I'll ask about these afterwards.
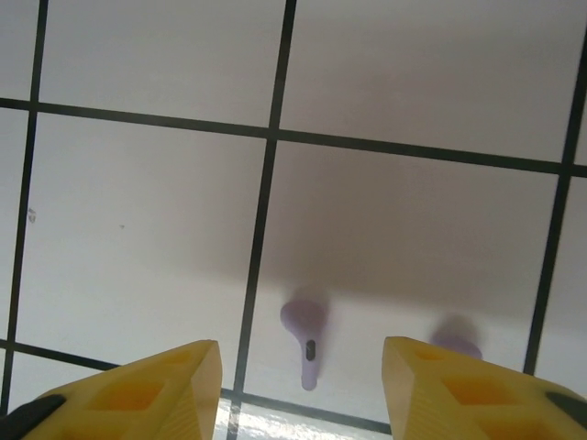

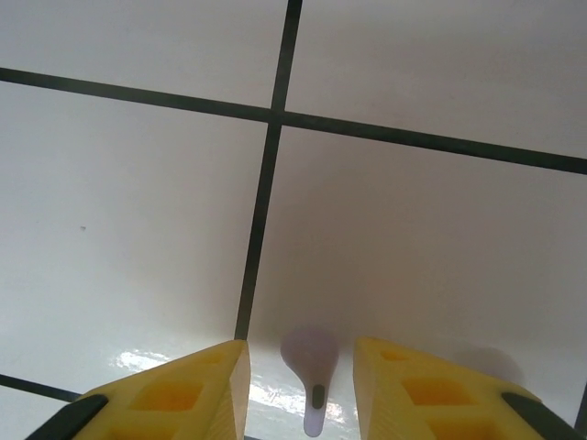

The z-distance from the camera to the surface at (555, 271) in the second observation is 3.8 inches.
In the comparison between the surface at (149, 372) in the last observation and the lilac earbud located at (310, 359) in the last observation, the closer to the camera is the surface at (149, 372) in the last observation.
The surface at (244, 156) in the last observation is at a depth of 4.1 inches.
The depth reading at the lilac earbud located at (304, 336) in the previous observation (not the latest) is 5.2 inches.
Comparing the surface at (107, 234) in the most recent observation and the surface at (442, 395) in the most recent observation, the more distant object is the surface at (107, 234) in the most recent observation.
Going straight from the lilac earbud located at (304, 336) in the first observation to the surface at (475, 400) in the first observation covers 2.7 inches.
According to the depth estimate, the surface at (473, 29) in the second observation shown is 3.7 inches from the camera.
